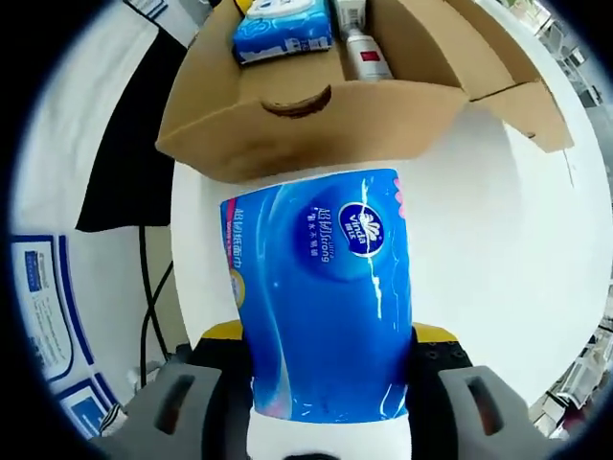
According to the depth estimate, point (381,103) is 6.9 centimetres from the camera.
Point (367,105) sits 7.1 centimetres from the camera.
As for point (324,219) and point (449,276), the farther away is point (449,276).
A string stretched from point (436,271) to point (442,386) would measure 11.2 centimetres.
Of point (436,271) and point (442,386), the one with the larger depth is point (436,271).
